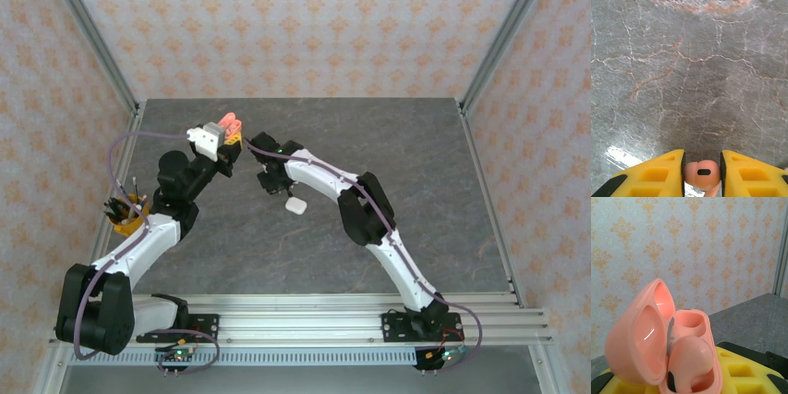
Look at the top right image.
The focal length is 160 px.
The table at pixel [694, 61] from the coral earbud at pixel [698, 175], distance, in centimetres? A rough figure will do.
6 cm
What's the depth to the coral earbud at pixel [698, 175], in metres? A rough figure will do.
0.08 m
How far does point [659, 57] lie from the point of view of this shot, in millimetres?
93 mm
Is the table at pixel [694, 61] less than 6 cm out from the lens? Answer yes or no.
No
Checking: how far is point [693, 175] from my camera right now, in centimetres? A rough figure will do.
8 cm
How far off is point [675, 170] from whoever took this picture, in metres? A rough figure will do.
0.07 m
